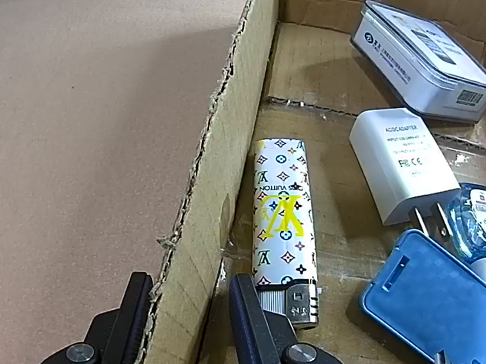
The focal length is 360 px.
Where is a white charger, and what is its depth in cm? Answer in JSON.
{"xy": [407, 172], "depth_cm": 12.6}
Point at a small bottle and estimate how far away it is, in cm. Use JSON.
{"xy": [476, 217], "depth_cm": 11.9}
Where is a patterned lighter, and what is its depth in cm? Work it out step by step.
Location: (285, 247)
Opposite edges: (253, 234), (314, 232)
Apparent size = sqrt((314 - 253)^2 + (234 - 232)^2) = 61 px
Real size: about 2.3 cm
Depth = focal length * real size / apparent size = 360 * 2.3 / 61 = 13.6 cm
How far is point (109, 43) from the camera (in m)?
0.225
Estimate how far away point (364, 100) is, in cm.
17.5
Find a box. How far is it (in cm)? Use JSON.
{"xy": [430, 71], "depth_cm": 12.8}
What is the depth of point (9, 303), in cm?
13.8
